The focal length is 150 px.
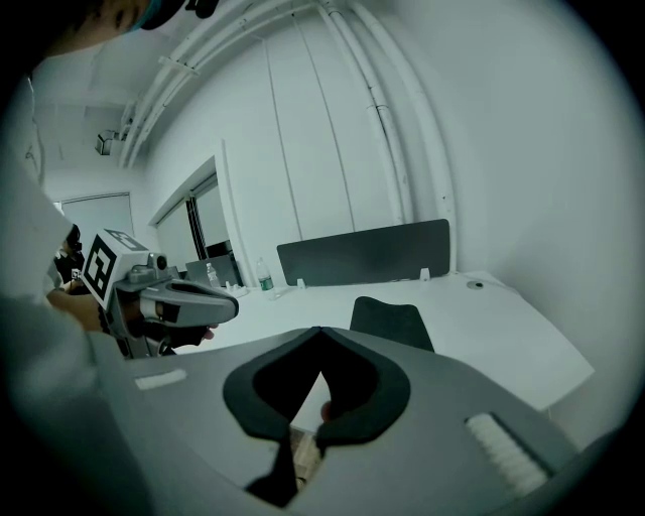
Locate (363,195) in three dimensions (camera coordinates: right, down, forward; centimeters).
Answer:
(19.9, -28.2, 70.4)

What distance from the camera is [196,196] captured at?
4.356 ft

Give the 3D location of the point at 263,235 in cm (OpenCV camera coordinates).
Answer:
(-37.8, -11.2, 93.6)

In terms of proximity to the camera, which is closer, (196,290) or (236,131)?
(196,290)

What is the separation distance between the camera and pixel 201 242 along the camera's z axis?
1440mm

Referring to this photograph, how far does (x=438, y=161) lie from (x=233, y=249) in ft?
4.267

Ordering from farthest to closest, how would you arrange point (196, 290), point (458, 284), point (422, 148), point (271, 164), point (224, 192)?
point (224, 192)
point (271, 164)
point (422, 148)
point (458, 284)
point (196, 290)

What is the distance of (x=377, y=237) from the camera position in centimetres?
60.8

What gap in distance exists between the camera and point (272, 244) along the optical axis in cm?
93.3

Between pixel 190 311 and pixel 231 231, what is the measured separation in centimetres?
103.5

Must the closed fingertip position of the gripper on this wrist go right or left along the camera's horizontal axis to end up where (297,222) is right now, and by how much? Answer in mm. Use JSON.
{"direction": "left", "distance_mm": 133}

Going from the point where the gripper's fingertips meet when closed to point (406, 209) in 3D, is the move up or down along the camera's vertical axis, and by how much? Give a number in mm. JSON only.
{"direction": "up", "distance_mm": 240}

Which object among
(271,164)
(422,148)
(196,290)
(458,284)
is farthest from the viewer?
(271,164)

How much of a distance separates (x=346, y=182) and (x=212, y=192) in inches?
52.23

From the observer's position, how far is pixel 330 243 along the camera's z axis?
685 millimetres

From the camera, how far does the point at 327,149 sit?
2.274 feet

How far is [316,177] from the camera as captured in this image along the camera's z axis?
74.9 centimetres

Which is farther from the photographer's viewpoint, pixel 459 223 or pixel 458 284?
pixel 459 223

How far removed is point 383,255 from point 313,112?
83.1 centimetres

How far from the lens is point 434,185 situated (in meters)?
0.527

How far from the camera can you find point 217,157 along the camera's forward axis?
34.92 inches

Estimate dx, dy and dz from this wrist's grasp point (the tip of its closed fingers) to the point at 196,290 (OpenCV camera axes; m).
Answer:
(-0.154, -0.005, 0.052)

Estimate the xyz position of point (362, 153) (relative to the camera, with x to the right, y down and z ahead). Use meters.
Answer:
(0.192, -0.480, 0.650)

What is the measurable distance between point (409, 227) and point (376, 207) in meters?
0.209

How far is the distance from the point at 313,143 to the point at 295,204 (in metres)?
0.342

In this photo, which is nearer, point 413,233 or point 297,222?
point 413,233

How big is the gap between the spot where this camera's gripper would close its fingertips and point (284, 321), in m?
0.496
